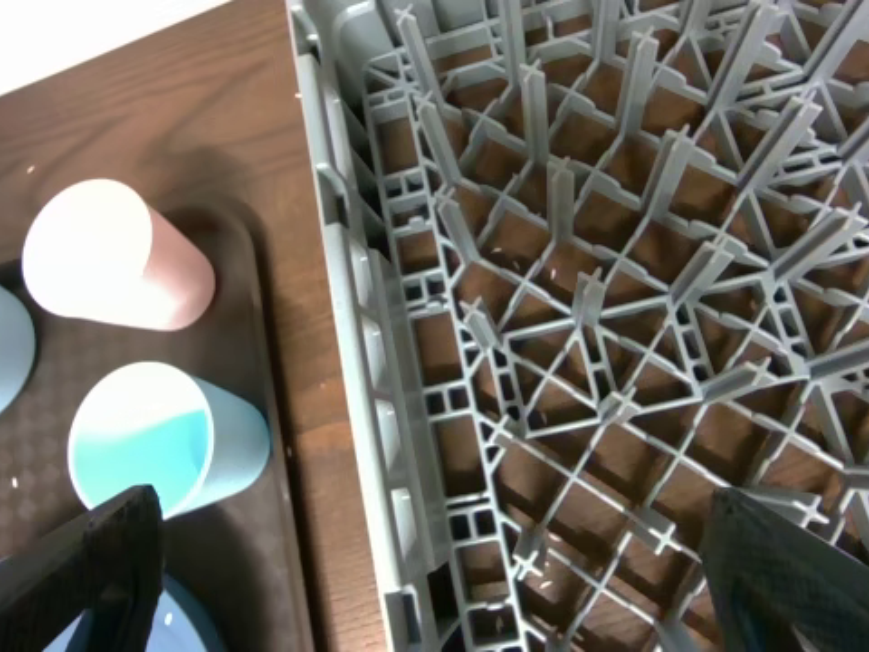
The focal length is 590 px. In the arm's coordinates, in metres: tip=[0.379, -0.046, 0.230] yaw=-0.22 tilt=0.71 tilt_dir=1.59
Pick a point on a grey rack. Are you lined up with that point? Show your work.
Grey rack: at (848, 272)
Where the gripper would land if it went straight down: (527, 497)
Error right in the picture ≈ 0.168 m
Error up in the picture ≈ 0.112 m
Picture right, in the arm's axes = (cos(yaw), sin(yaw)) = (cos(-0.22), sin(-0.22)) = (0.976, -0.218)
Picture up, in the arm's axes = (-sin(yaw), cos(yaw)) = (0.218, 0.976)
Move = error right × picture right + error up × picture up = 0.168 × (0.976, -0.218) + 0.112 × (0.218, 0.976) = (0.188, 0.073) m
Goal = tip + move = (0.379, -0.046) + (0.188, 0.073) = (0.567, 0.027) m
Distance to move = √(0.188² + 0.073²) = 0.202 m
Lined up (within 0.02 m)? 0.202 ≥ 0.02, so no
